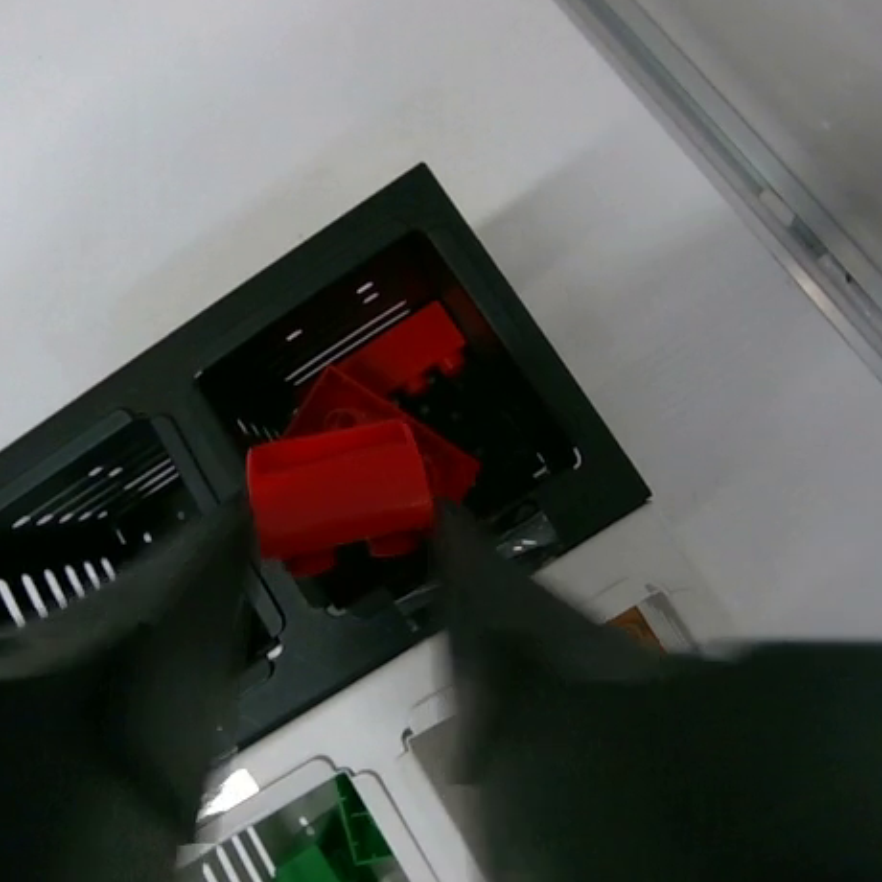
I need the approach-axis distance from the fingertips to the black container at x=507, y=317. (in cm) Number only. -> 6.6
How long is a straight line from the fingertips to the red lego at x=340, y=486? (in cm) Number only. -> 1.5
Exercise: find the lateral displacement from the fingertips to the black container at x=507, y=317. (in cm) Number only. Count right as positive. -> 4.1
